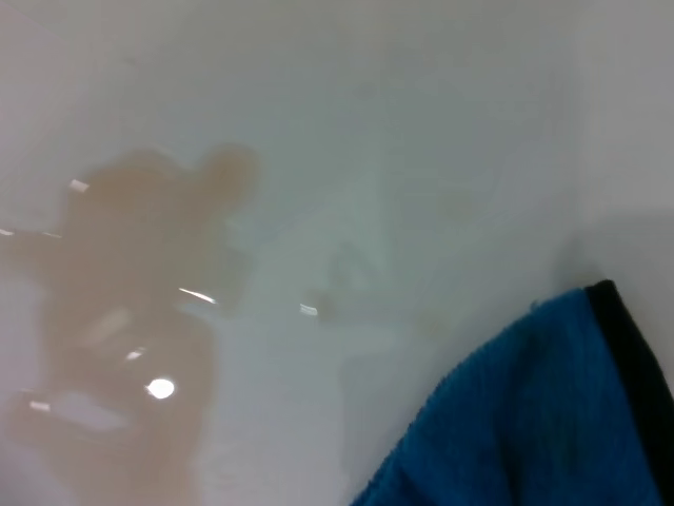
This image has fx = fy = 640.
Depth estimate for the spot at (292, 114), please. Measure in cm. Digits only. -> 21.9
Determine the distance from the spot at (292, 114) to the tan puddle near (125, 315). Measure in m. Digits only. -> 0.092
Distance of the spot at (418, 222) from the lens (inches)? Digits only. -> 8.6
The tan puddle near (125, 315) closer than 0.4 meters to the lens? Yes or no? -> Yes
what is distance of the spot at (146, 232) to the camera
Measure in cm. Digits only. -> 22.6
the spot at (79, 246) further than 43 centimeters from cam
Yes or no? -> No
